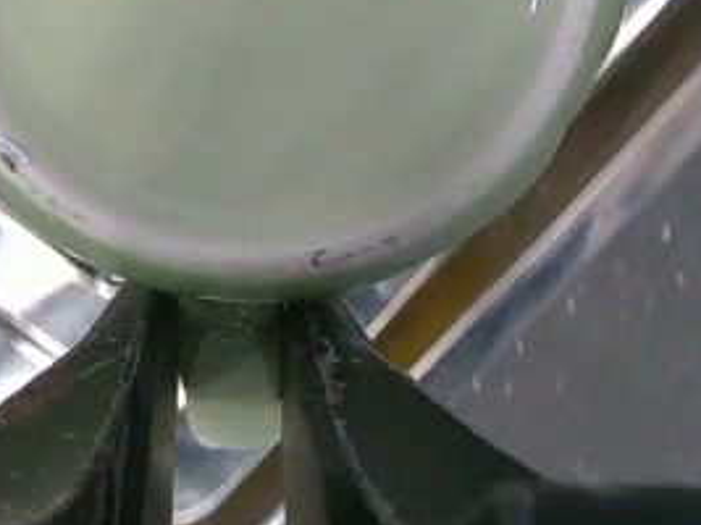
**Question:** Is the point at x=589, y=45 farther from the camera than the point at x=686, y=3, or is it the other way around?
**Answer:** the point at x=686, y=3

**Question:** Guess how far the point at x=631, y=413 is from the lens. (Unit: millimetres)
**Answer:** about 234 mm

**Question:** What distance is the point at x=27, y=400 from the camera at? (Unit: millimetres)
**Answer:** about 93 mm

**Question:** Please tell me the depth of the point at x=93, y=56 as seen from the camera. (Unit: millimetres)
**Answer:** about 102 mm

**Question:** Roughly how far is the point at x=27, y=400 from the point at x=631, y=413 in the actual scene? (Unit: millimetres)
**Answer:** about 168 mm

